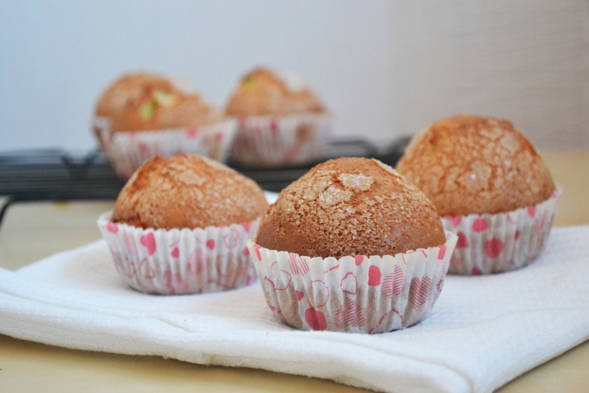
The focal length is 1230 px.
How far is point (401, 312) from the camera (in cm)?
43.7
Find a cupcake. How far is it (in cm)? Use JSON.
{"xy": [352, 250], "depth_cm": 42.9}
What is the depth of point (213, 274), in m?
0.51
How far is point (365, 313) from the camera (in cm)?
43.4
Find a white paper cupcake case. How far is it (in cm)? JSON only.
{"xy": [352, 287], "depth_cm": 42.8}
